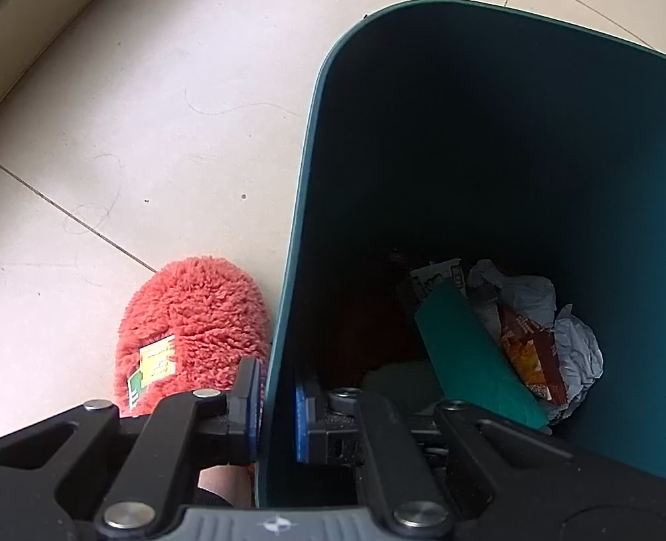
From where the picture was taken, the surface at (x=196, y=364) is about 33.3 centimetres away.
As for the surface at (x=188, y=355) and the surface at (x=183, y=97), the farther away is the surface at (x=183, y=97).
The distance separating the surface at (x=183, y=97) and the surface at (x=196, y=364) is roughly 29.1 centimetres.
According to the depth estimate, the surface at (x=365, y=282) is 37.4 centimetres from the camera.
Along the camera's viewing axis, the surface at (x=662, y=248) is 22.9 centimetres out.
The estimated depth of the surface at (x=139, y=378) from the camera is 34.7 centimetres.
